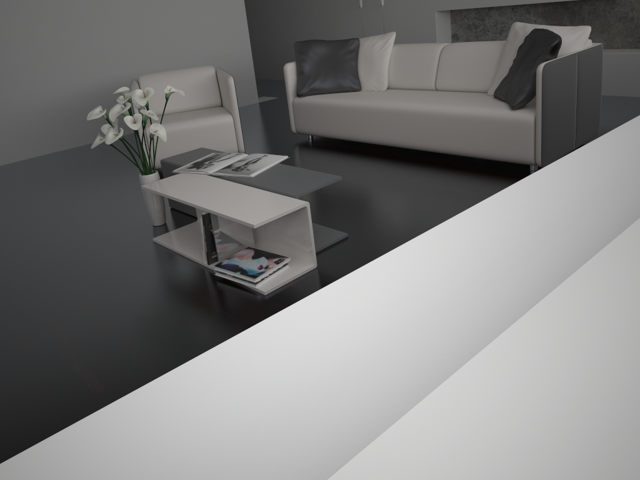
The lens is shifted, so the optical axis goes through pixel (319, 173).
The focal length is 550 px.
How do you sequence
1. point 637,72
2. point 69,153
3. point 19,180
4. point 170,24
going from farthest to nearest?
point 170,24, point 69,153, point 637,72, point 19,180

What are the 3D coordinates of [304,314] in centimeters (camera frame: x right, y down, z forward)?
(-1, 12, 46)

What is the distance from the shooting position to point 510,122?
3256 millimetres

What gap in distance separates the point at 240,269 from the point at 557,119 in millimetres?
2062

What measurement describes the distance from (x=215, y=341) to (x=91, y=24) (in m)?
4.46

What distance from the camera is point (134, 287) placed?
8.05ft

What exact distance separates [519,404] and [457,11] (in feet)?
21.6

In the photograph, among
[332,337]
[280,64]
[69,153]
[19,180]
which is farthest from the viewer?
[280,64]

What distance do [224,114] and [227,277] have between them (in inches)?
81.1

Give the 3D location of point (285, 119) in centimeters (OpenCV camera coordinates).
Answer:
(-35, -57, 571)

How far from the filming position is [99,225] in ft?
10.7

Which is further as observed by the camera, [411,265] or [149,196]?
[149,196]

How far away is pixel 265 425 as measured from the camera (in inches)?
13.7

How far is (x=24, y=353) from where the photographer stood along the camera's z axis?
2.04 meters

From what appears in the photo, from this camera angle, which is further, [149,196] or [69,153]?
[69,153]

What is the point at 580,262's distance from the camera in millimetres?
497

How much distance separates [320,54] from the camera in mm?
4611

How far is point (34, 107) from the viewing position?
17.1 feet

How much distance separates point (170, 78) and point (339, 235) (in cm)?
255

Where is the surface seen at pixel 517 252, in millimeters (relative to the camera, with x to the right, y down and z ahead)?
(190, 75, 530)

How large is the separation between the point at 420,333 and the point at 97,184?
4.09 meters

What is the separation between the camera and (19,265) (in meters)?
2.84

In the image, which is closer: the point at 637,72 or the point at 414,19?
the point at 637,72
